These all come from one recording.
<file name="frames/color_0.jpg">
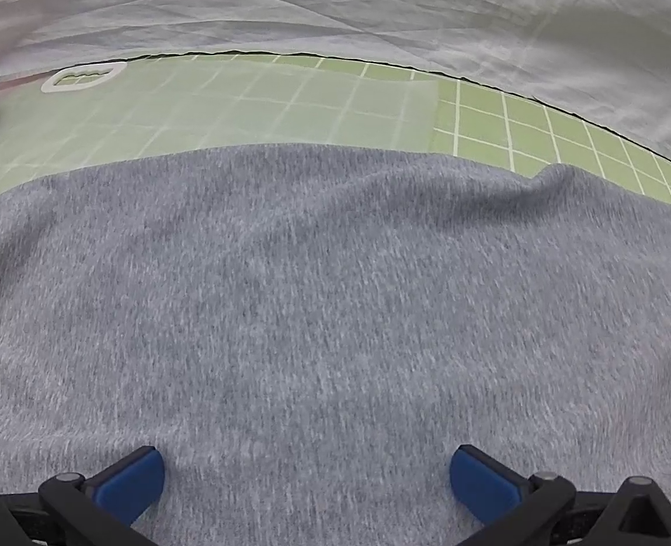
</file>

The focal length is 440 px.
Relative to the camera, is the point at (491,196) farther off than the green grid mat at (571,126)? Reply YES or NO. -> NO.
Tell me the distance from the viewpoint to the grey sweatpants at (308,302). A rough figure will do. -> 18 cm.
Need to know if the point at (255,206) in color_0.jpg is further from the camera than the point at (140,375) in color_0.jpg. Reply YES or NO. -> YES.
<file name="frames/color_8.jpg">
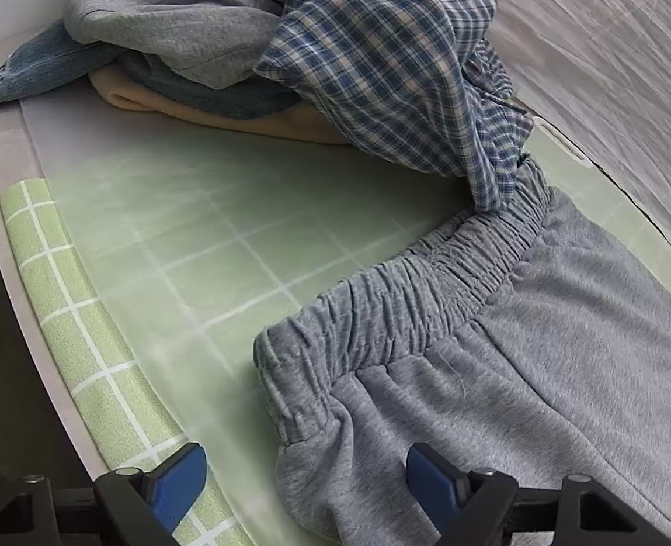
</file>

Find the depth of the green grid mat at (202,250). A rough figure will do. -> 25 cm.
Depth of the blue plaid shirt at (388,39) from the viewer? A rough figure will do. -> 21 cm.
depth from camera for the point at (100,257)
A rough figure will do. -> 23 cm.
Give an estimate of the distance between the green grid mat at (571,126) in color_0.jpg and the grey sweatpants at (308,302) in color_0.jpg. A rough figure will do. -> 28 cm.
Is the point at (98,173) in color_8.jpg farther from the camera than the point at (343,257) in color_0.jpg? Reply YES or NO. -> YES.
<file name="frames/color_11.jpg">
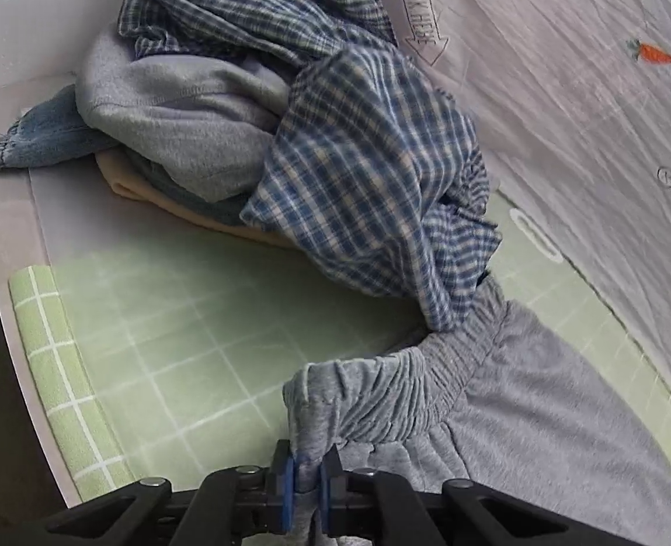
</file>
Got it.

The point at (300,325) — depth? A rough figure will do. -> 33 cm.
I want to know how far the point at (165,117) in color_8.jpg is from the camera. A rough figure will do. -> 33 cm.
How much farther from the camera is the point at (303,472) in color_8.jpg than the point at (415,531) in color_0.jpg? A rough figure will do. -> 5 cm.
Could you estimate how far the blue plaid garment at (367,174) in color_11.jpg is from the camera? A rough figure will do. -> 25 cm.
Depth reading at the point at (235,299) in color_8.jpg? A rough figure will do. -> 23 cm.
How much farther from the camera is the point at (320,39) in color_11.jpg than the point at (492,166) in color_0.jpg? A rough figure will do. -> 9 cm.
